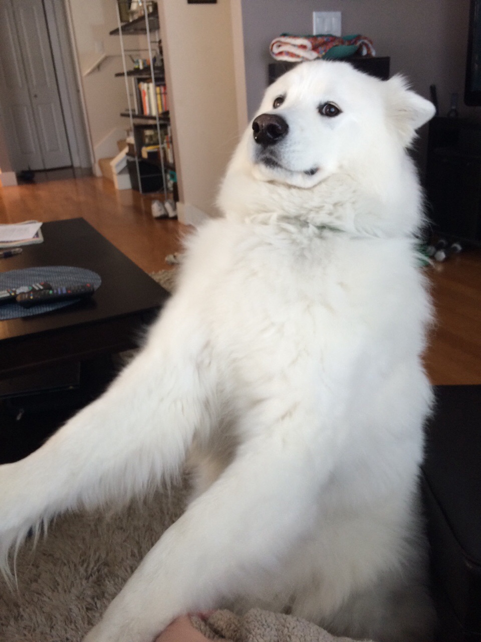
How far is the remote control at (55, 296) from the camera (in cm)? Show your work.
Edges: (15, 301), (94, 287)
Actual size across the line of sight ≈ 21.6 cm
Size in pixels = √((94 − 15)² + (301 − 287)²) = 80 px
Focal length ≈ 510 px
Distance from the camera = focal length × actual size ÷ size in pixels = 510 × 21.6 ÷ 80 = 137.7 cm
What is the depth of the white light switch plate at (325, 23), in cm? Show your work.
Edges: (312, 23), (341, 23)
Actual size across the line of sight ≈ 17.7 cm
Size in pixels = 341 − 312 = 29 px
Distance from the camera = focal length × actual size ÷ size in pixels = 510 × 17.7 ÷ 29 = 311.3 cm
